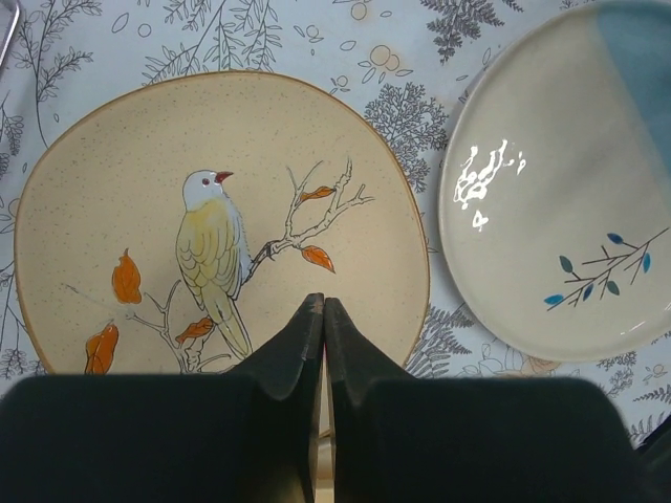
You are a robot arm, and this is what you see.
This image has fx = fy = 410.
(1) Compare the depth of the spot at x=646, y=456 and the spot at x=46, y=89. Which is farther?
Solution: spot at x=646, y=456
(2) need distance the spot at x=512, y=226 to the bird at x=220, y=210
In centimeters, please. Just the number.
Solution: 17.1
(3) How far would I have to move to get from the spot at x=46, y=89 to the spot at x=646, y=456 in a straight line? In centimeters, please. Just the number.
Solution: 44.8
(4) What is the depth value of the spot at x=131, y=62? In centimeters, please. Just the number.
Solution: 20.1
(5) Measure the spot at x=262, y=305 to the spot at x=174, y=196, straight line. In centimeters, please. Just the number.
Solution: 7.6
